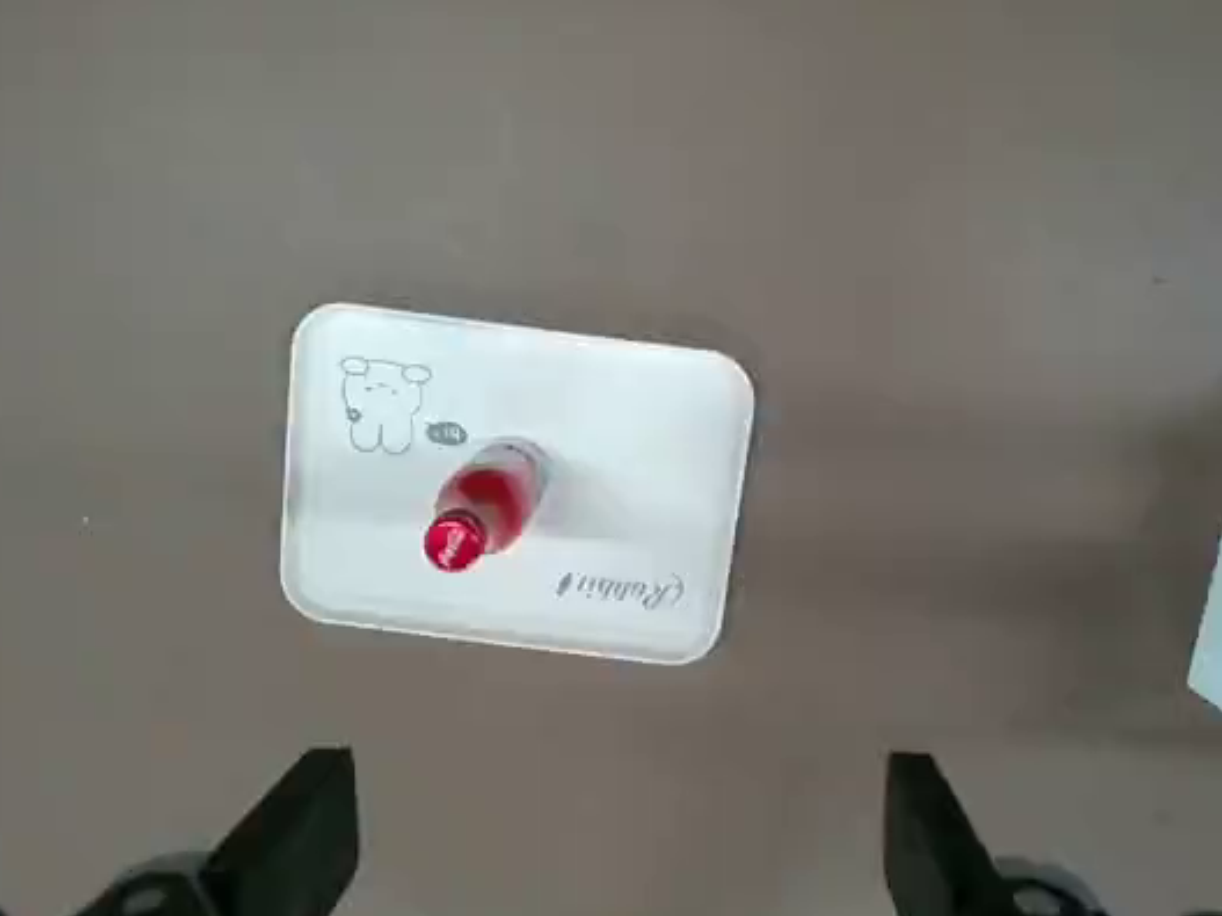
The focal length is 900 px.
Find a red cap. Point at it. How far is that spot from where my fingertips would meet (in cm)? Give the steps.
Where the fingertips would meet: pixel (626, 766), depth ≈ 15.6 cm
Red cap: pixel (455, 536), depth ≈ 43.8 cm
Ahead = object depth − fingertip depth = 43.8 − 15.6 = 28.2 cm
Right of the fingertips ≈ -9.8 cm
Down from the fingertips ≈ -2.0 cm
Distance = √(ahead² + right² + down²) = √(28.2² + (-9.8)² + (-2.0)²) = 29.9 cm
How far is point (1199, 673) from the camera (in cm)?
64.3
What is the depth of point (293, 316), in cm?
59.5
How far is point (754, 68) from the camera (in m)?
0.57
